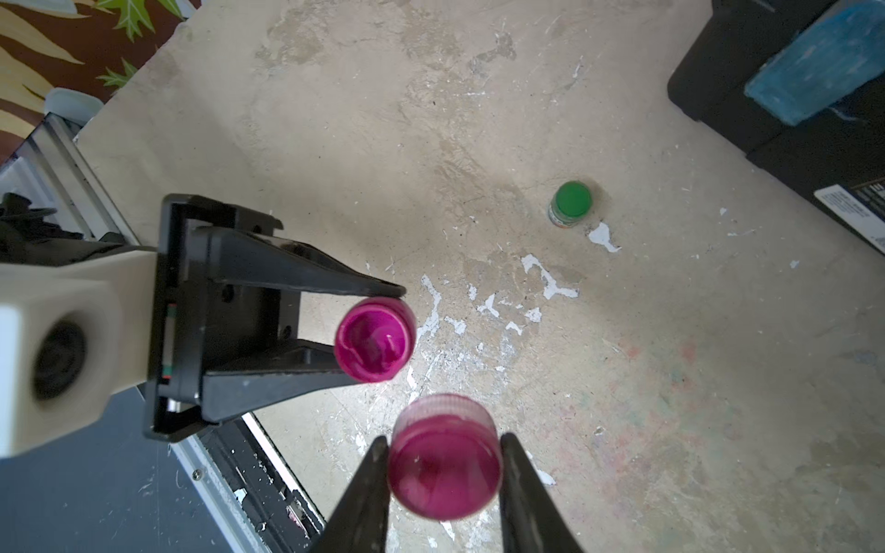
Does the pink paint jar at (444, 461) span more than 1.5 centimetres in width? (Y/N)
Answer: Y.
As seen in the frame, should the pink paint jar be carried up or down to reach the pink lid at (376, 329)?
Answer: Up.
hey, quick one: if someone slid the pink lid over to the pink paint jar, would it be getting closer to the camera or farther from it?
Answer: Closer.
